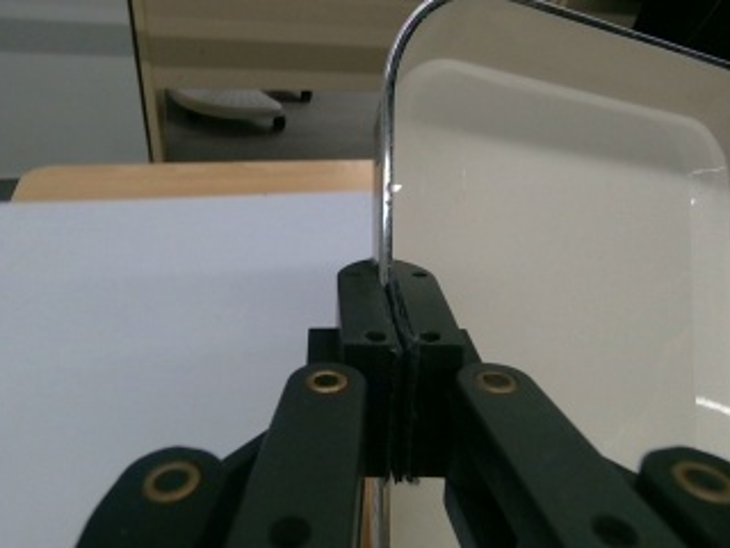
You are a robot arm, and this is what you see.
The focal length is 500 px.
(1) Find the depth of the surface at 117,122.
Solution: 124.6 centimetres
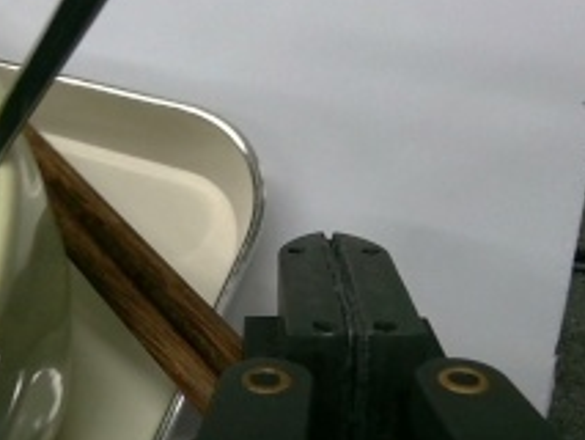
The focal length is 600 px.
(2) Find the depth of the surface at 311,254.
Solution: 10.5 centimetres
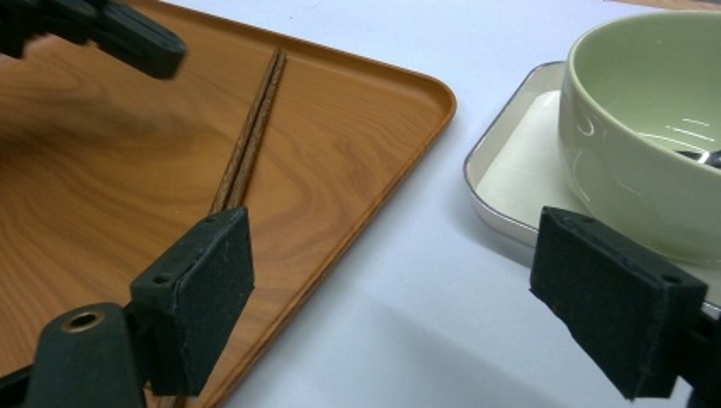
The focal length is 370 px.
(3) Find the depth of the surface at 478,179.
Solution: 19.2 centimetres
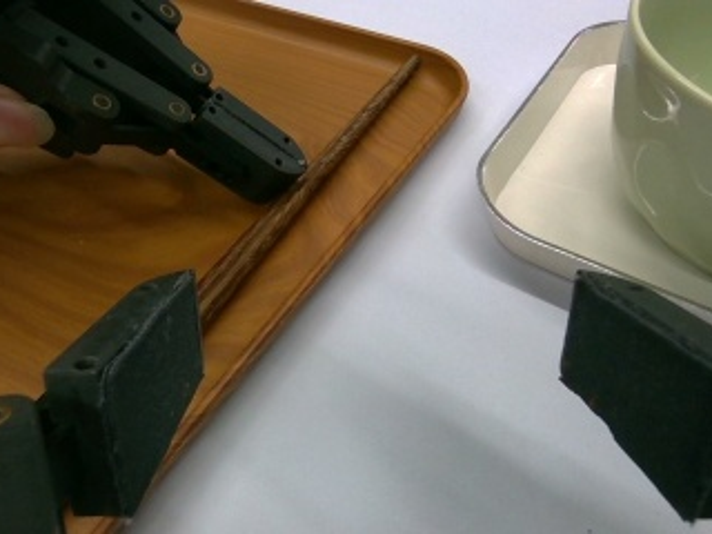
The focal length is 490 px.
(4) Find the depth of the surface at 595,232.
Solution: 17.1 centimetres
